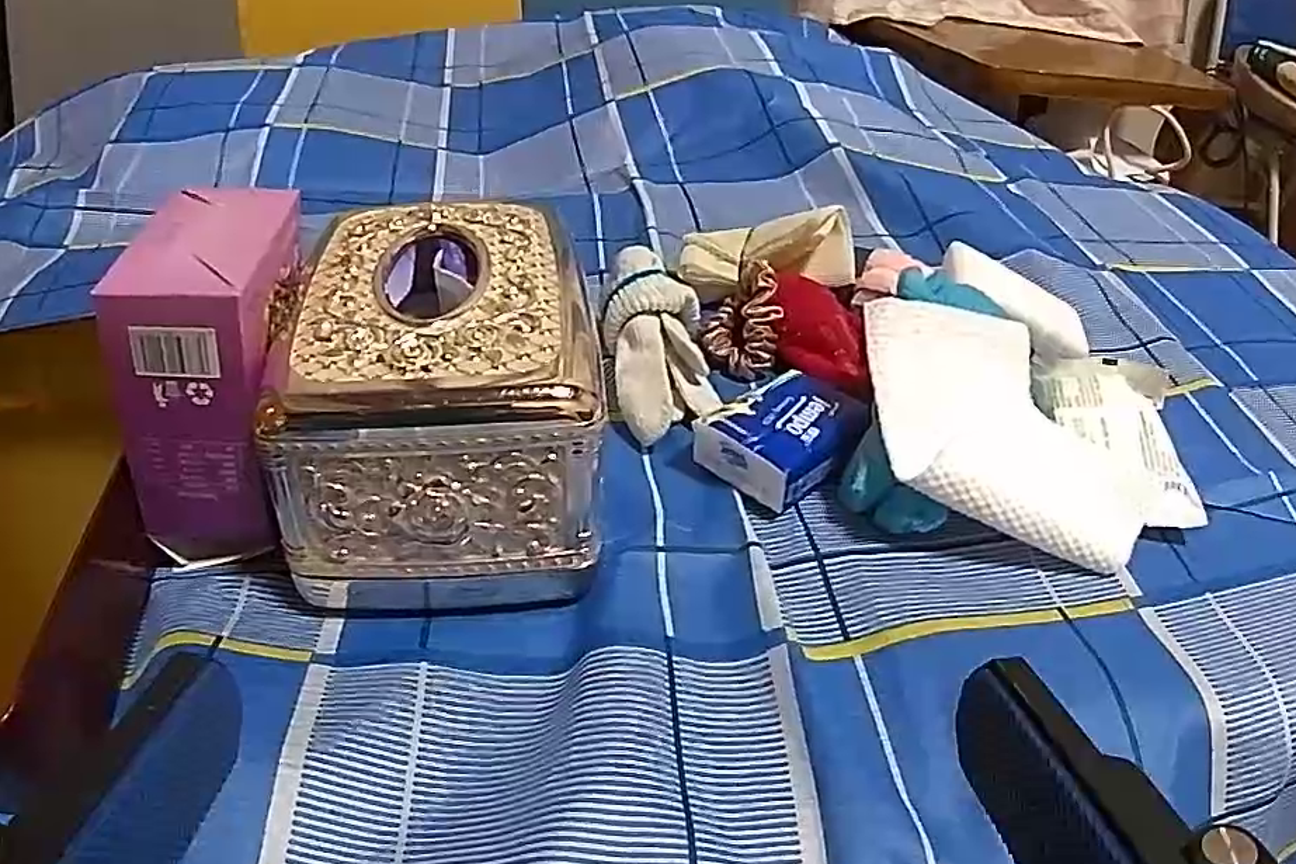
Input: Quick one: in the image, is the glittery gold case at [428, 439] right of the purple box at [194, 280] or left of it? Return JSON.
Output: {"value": "right"}
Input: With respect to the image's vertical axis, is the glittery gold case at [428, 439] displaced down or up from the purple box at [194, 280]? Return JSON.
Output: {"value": "down"}
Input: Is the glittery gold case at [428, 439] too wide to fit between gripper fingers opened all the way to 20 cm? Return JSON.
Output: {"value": false}
